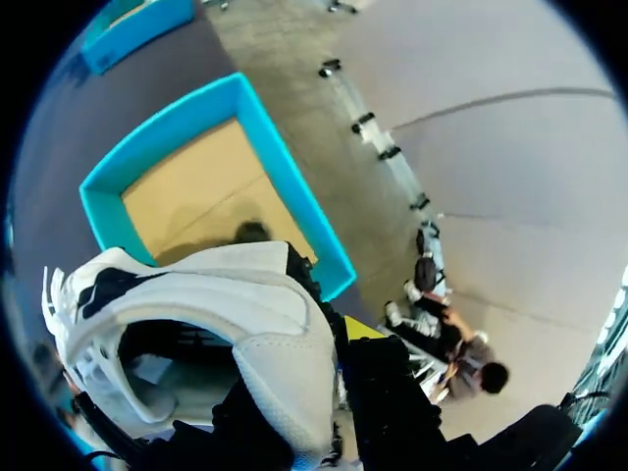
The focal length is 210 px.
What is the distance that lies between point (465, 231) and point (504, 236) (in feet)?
1.201

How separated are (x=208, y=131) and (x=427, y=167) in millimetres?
1403

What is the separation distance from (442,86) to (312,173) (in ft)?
3.030

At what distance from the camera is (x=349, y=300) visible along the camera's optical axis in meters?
0.504

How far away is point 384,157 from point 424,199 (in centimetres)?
49.9

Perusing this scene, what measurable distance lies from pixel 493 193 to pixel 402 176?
76.0cm

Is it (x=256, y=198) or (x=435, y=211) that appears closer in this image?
(x=256, y=198)

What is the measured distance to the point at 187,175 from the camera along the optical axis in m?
0.306

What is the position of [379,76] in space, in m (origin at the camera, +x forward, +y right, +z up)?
(0.964, 0.326, 1.045)

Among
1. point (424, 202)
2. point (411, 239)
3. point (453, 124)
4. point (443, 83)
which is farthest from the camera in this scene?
point (411, 239)

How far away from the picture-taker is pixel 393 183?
150.9 centimetres

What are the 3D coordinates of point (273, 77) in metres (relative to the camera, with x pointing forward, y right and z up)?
(1.015, -0.360, 1.093)

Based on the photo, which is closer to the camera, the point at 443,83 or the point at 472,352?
the point at 443,83

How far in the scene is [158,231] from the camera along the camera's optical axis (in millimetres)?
292

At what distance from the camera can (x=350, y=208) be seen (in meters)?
1.361

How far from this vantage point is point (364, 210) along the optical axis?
4.634 ft

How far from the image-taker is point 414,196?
5.337 ft

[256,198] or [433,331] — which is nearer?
[256,198]

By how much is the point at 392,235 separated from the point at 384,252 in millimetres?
153

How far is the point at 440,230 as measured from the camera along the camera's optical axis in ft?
5.432

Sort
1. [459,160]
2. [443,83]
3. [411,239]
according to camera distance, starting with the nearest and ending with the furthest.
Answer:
[443,83] → [459,160] → [411,239]

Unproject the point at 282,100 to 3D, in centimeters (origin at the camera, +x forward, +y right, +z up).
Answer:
(107.2, -28.9, 89.8)

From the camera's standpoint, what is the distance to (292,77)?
106.6 centimetres
